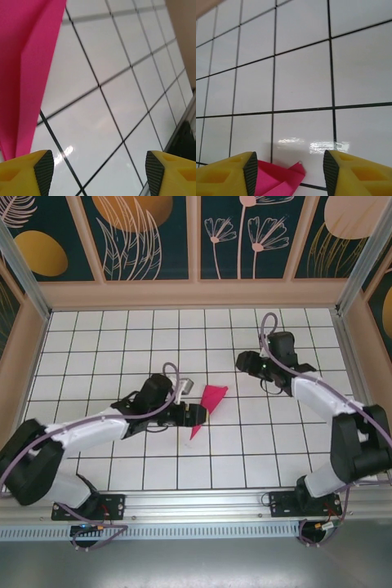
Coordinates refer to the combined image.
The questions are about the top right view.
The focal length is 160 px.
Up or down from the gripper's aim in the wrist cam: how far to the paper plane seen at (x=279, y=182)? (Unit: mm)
99 millimetres down relative to the gripper axis.

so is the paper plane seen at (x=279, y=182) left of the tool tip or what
yes

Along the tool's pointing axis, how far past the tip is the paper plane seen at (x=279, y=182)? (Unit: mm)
About 58 millimetres.

